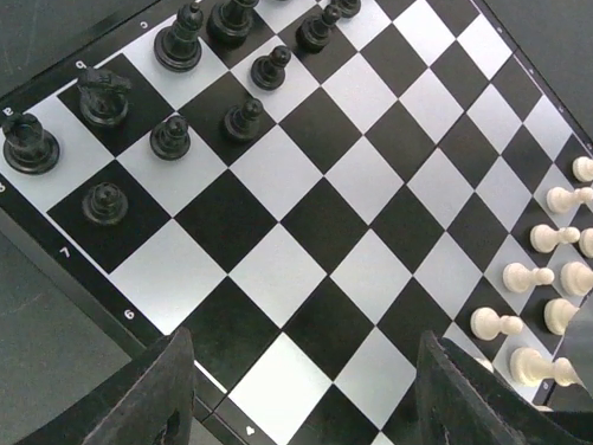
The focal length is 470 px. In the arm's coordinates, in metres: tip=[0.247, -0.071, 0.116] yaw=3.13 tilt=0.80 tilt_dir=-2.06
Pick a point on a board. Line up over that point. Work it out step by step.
Board: pixel (307, 247)
Spot straight below the gripper: (203, 339)
Error right in the picture ≈ 0.043 m
Error up in the picture ≈ 0.038 m
Picture right, in the arm's axes = (cos(yaw), sin(yaw)) = (cos(3.13), sin(3.13)) = (-1.000, 0.012)
Picture up, in the arm's axes = (-sin(yaw), cos(yaw)) = (-0.012, -1.000)
Move = error right × picture right + error up × picture up = 0.043 × (-1.000, 0.012) + 0.038 × (-0.012, -1.000) = (-0.043, -0.037) m
Goal = tip + move = (0.247, -0.071) + (-0.043, -0.037) = (0.204, -0.108) m
Length of the move = √((-0.043)² + (-0.037)²) = 0.057 m
Lined up before moving (within 0.02 m)? 0.057 ≥ 0.02, so no
